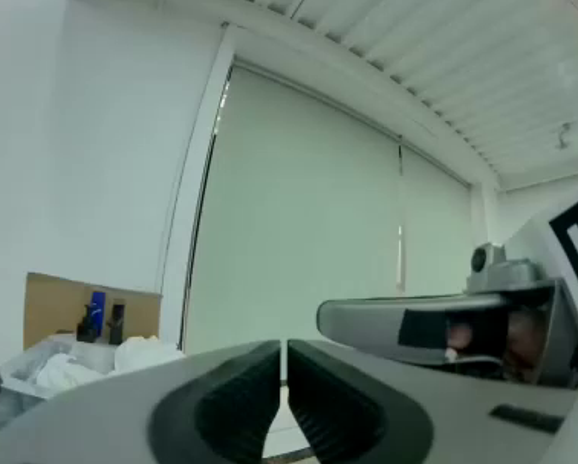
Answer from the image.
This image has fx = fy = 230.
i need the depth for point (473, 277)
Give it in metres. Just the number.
0.14

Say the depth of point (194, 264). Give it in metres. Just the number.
1.12

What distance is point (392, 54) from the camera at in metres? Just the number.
1.58

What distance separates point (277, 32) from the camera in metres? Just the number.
1.30

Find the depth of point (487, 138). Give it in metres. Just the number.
2.34

